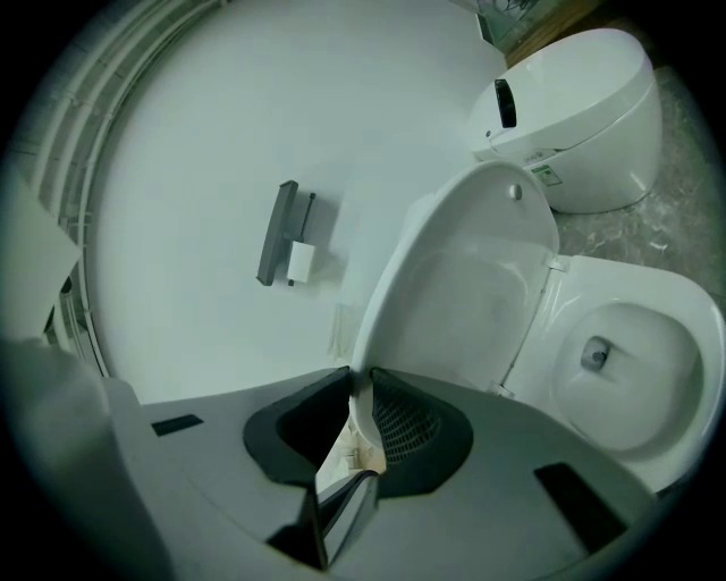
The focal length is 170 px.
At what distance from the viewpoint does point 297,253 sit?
0.43 meters

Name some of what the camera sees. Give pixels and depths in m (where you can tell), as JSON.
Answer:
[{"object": "paper holder", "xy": [276, 235], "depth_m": 0.400}, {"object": "lid", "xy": [477, 274]}, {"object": "open bowl", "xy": [636, 364]}]

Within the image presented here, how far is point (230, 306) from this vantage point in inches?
19.44

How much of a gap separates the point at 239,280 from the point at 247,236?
144mm

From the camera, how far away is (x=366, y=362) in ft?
0.36

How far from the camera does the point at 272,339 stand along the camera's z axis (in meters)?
0.53

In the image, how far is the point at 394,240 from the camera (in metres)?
0.53

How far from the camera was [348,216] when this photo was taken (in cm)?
50.0

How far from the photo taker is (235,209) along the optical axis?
44.2cm

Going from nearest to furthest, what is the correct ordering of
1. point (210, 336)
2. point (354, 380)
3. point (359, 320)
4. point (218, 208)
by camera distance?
point (354, 380), point (359, 320), point (218, 208), point (210, 336)

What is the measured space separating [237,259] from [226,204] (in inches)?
7.32

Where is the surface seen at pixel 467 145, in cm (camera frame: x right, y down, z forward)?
(39.2, -53.5, 47.7)

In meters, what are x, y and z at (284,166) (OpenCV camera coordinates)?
(-0.248, -0.378, 0.440)

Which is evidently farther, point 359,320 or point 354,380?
point 359,320

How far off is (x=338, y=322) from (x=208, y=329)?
579 mm

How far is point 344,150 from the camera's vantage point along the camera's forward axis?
17.93 inches

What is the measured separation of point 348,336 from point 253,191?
0.52 metres

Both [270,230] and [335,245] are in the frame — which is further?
[335,245]
